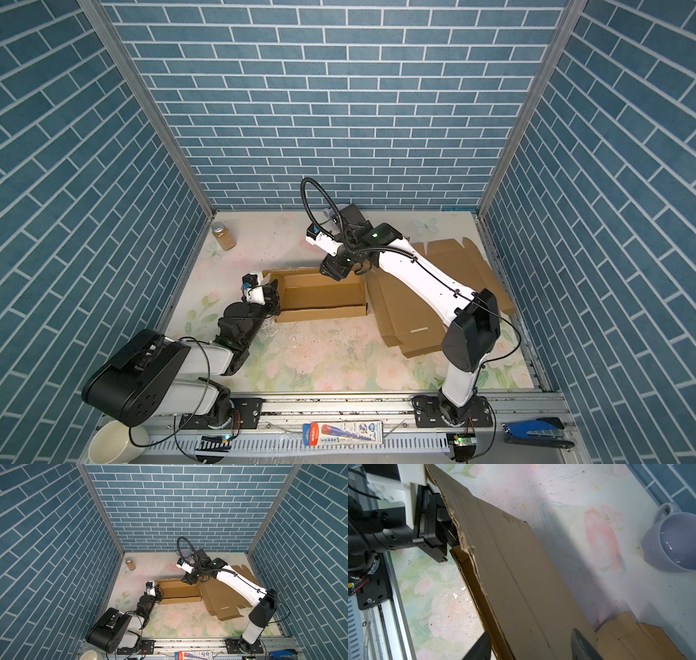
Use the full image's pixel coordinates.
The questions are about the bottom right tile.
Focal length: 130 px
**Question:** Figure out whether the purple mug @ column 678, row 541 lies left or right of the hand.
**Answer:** right

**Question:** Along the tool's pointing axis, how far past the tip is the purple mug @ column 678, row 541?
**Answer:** approximately 23.3 cm

